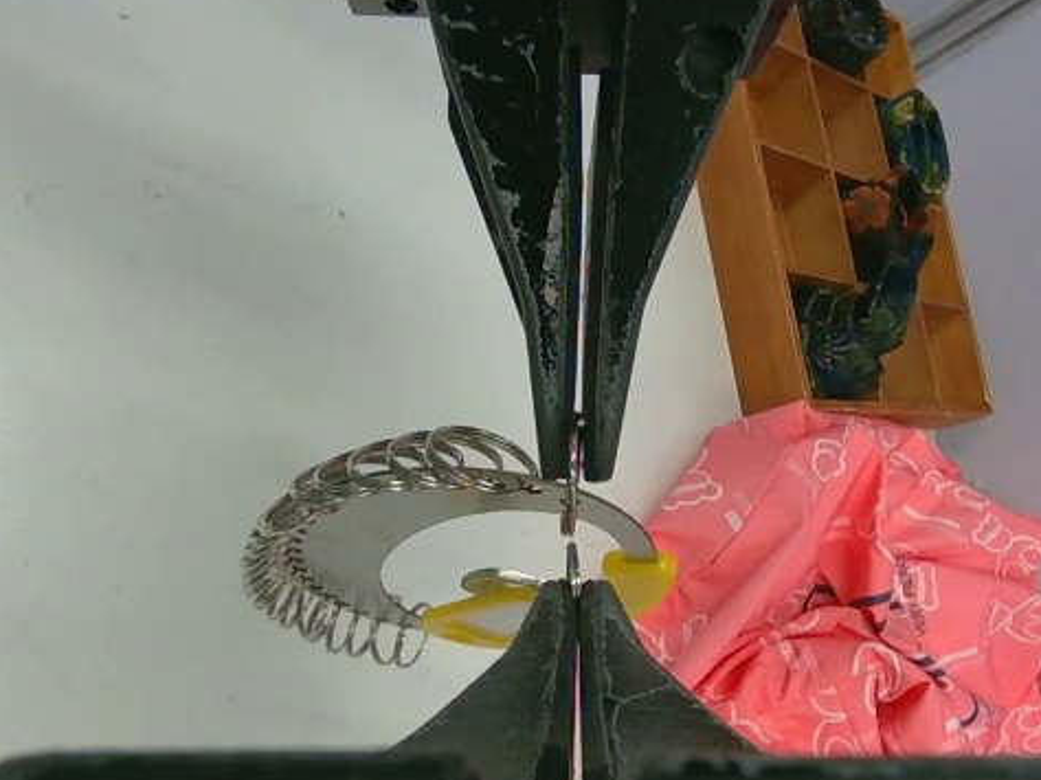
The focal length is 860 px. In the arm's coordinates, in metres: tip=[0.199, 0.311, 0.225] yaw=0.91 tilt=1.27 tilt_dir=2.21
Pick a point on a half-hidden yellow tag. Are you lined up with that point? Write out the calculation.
Half-hidden yellow tag: at (486, 611)
Spot straight below the gripper: (480, 615)
Gap right in the picture: about -0.004 m
Gap up in the picture: about 0.000 m
Picture right, in the arm's axes = (cos(yaw), sin(yaw)) = (cos(0.91), sin(0.91)) = (0.614, 0.790)
Picture up, in the arm's axes = (-sin(yaw), cos(yaw)) = (-0.790, 0.614)
Move = gap right * picture right + gap up * picture up = -0.004 * (0.614, 0.790) + 0.000 * (-0.790, 0.614) = (-0.002, -0.003) m
Target = tip + move = (0.199, 0.311) + (-0.002, -0.003) = (0.197, 0.308) m
Length of the move = sqrt((-0.002)^2 + (-0.003)^2) = 0.004 m
Lined up (within 0.02 m)? 0.004 < 0.02, so yes
